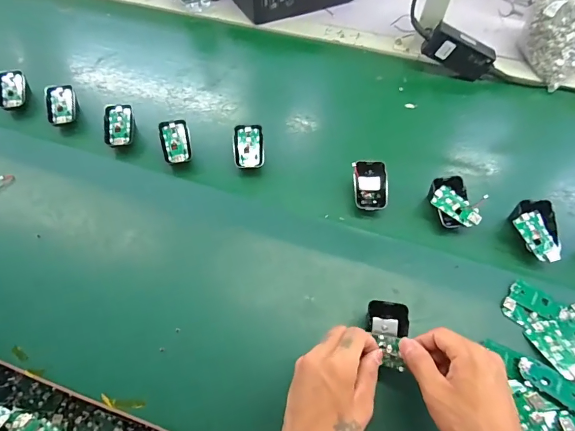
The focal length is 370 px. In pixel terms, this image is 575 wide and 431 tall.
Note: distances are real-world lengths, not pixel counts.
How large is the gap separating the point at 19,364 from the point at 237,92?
1.659 ft

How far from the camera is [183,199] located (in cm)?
53.3

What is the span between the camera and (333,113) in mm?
639

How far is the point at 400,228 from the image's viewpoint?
52.3cm

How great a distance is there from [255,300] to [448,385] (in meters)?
0.22

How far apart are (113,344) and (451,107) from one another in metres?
0.62

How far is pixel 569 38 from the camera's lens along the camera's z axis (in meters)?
0.64

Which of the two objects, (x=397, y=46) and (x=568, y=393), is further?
(x=397, y=46)

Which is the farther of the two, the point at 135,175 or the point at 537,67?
the point at 537,67

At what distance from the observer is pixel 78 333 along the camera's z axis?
0.42 metres

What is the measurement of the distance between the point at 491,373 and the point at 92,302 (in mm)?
431

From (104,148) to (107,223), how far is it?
0.472 feet

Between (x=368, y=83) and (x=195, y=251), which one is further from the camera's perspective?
(x=368, y=83)

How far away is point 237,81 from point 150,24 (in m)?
0.27

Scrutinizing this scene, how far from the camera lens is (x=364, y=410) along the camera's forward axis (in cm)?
32.4

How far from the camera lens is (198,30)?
760 millimetres

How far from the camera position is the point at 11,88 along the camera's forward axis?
0.61m

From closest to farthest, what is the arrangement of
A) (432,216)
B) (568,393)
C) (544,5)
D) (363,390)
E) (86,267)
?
1. (363,390)
2. (568,393)
3. (86,267)
4. (432,216)
5. (544,5)

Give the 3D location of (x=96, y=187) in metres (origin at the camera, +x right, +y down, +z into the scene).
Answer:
(-0.282, -0.041, 0.538)

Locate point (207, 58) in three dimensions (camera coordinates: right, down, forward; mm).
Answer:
(-154, -300, 711)

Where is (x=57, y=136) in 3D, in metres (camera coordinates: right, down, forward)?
(-0.375, -0.129, 0.593)

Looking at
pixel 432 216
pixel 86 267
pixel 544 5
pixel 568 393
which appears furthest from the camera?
pixel 544 5

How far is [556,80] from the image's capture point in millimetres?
669
